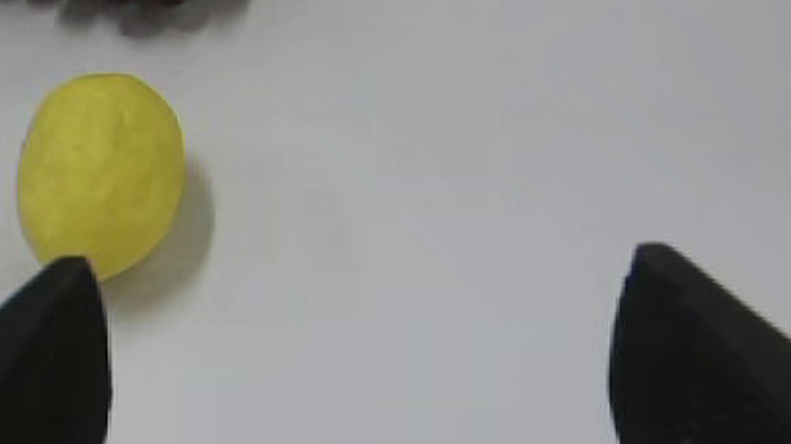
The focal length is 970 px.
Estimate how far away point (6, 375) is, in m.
0.088
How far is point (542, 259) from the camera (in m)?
0.384
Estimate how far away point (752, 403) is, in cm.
8.8
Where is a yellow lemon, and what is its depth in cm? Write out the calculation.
Position in the image: (102, 170)
Edge pixels: (102, 74), (102, 279)
Apparent size = 279 - 74 = 205 px
Physical size: about 7.4 cm
Depth = focal length * physical size / apparent size = 970 * 7.4 / 205 = 35.0 cm
